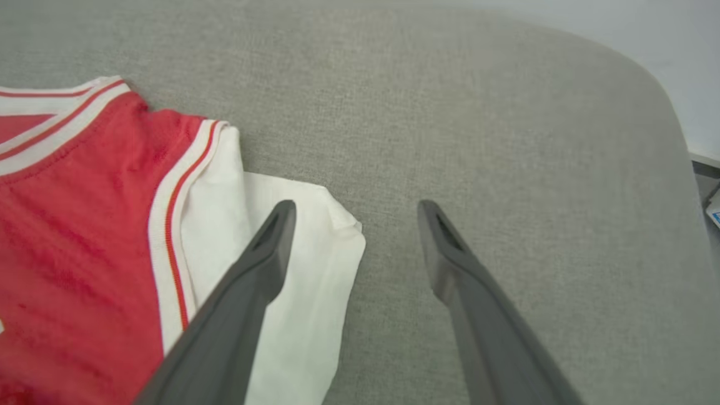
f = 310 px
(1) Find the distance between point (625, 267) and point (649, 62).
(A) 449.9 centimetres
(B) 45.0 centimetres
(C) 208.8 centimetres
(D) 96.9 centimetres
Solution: B
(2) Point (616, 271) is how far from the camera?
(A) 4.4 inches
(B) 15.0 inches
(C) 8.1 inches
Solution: C
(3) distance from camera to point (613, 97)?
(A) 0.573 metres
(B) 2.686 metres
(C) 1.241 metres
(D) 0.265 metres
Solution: D
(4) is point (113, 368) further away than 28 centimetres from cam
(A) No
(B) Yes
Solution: A
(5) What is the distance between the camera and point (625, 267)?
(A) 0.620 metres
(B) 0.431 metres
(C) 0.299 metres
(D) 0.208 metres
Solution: D
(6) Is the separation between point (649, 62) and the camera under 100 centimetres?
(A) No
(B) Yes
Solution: B
